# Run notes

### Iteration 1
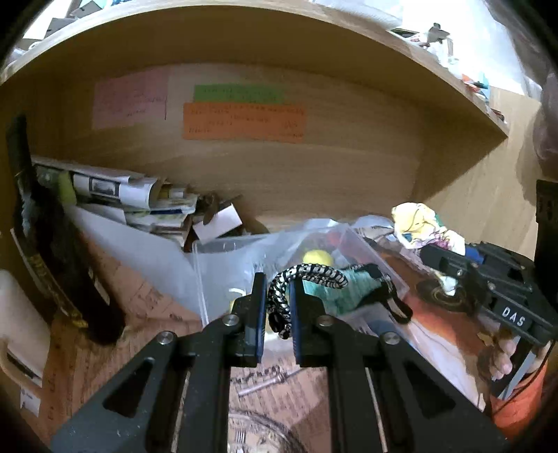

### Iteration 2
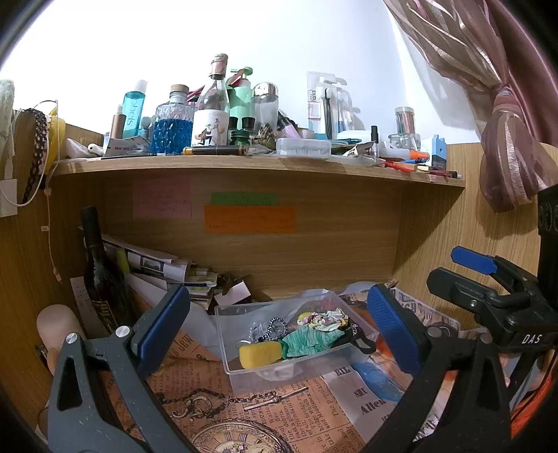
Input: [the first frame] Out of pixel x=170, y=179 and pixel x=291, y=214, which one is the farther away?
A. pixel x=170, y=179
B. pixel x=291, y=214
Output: B
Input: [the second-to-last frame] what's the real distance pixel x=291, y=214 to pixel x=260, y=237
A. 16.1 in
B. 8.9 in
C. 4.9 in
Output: C
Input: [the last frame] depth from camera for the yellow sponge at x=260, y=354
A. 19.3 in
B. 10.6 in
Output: B
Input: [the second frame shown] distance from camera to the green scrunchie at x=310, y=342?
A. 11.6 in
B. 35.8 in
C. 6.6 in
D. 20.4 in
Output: A
